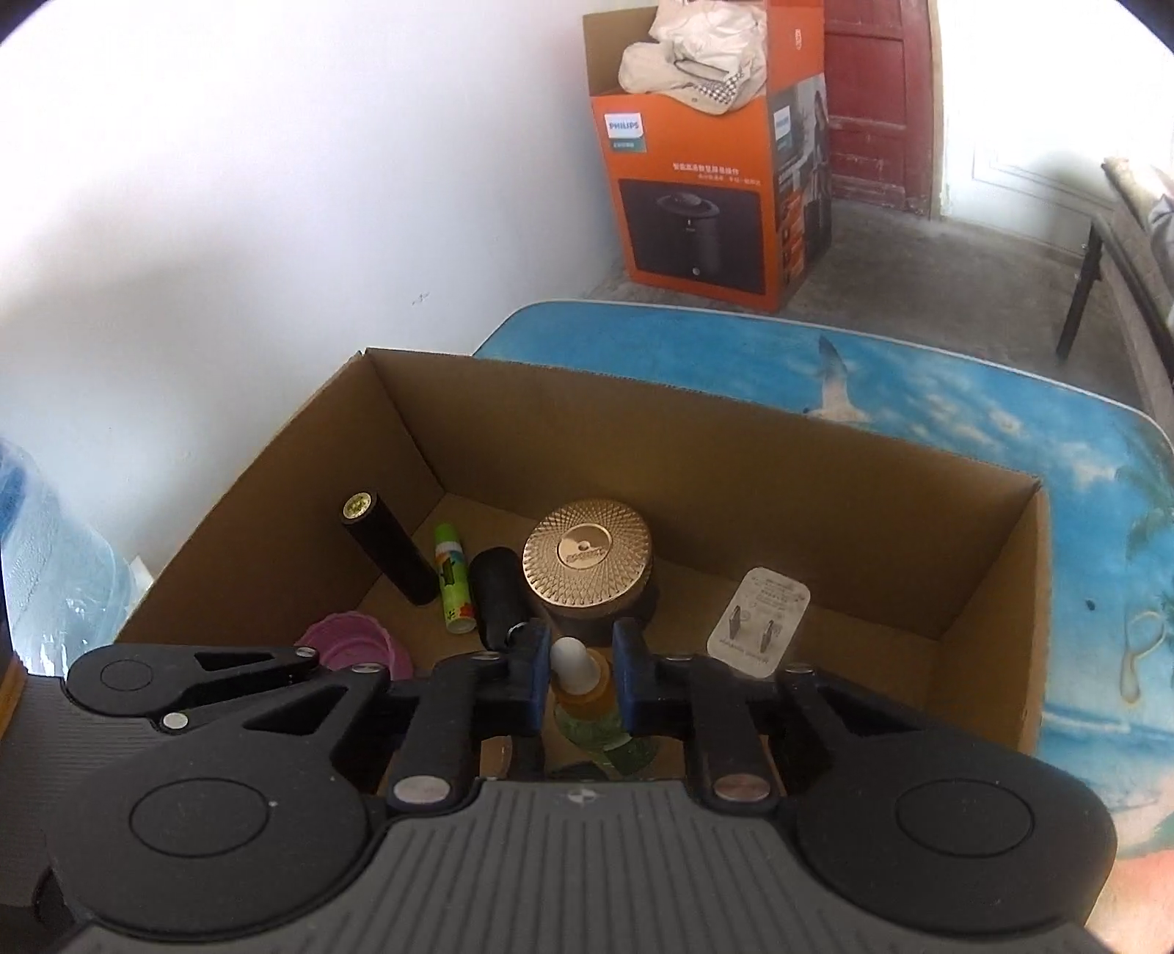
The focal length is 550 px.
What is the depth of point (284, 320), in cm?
71.3
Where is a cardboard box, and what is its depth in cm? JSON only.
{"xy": [752, 230], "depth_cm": 100.3}
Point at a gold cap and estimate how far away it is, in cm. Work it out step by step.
Position in the image: (588, 555)
Endpoints: (522, 558), (651, 558)
Apparent span = 651 − 522 = 129 px
Real span ≈ 5.5 cm
Distance from the camera = focal length × real span / apparent span = 550 × 5.5 / 129 = 23.4 cm
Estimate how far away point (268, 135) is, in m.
0.563
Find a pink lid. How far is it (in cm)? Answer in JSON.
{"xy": [344, 641], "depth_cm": 25.9}
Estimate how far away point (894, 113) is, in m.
1.134
